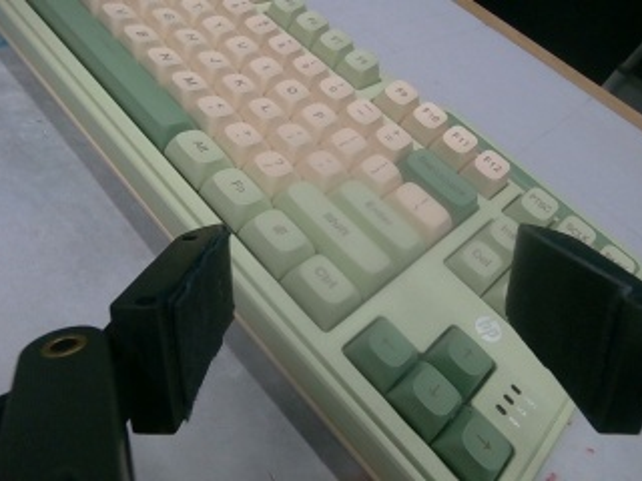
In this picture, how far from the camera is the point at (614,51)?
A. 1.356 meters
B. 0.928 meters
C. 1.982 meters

A. 1.356 meters

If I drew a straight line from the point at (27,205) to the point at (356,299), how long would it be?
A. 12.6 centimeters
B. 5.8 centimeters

A. 12.6 centimeters

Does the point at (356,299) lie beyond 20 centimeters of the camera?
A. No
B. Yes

A. No

